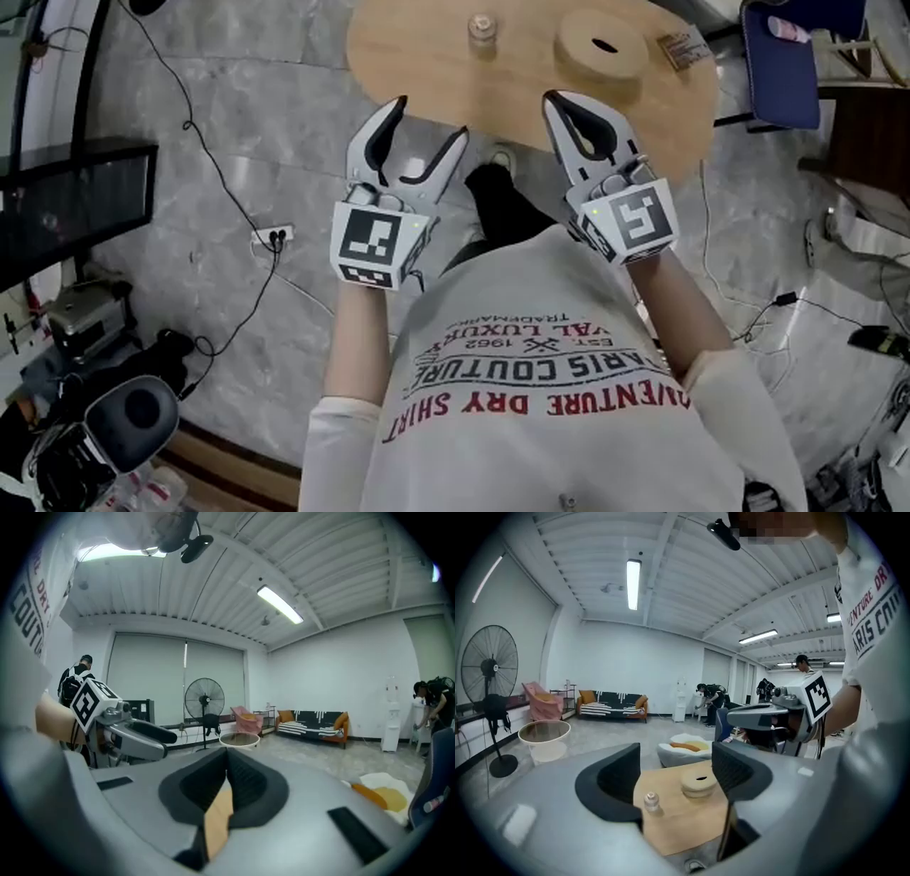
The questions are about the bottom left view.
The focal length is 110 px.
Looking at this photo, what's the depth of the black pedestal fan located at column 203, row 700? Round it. 1.86 metres
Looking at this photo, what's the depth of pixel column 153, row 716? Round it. 1.44 metres
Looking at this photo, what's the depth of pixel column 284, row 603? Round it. 1.31 metres
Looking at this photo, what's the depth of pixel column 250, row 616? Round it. 2.12 metres
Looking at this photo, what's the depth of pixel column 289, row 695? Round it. 3.05 metres
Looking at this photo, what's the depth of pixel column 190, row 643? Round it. 2.49 metres
